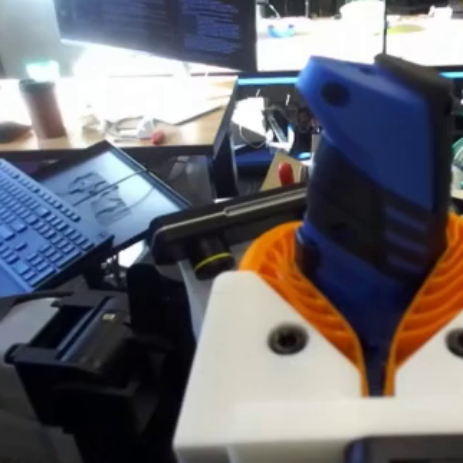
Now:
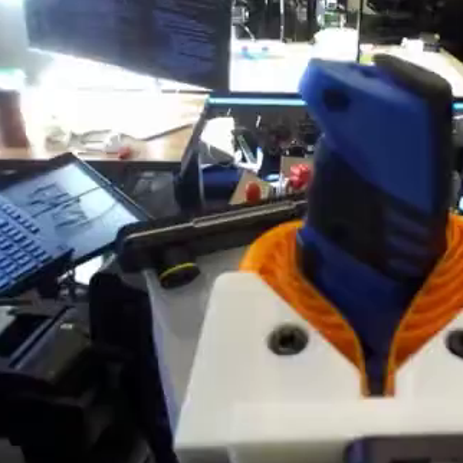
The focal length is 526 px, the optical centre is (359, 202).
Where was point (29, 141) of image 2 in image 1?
[67, 131]
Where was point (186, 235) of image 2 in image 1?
[218, 224]
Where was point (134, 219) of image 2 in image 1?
[170, 205]
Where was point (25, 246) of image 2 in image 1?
[68, 234]
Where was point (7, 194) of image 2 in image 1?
[49, 184]
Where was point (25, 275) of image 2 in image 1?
[69, 263]
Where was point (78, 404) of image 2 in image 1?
[123, 394]
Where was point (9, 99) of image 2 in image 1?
[45, 92]
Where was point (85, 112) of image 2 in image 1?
[118, 100]
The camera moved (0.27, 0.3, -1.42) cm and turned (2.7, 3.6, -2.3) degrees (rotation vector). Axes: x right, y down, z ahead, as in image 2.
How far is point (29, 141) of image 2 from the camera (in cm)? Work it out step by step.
Match in image 1: (67, 131)
Lens distortion: small
With the camera's turn undone = (67, 131) rotated by (-2.7, -3.6, 2.3) degrees = (27, 141)
Disparity in x = 27 - 29 = -2 px, too small to triangulate
Estimated depth ≈ 160.7 cm
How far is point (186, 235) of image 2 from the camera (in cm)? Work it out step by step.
Match in image 1: (218, 224)
Lens distortion: small
With the camera's turn undone = (218, 224) rotated by (-2.7, -3.6, 2.3) degrees = (180, 243)
Disparity in y = 243 - 235 = 8 px, too small to triangulate
Estimated depth ≈ 28.6 cm
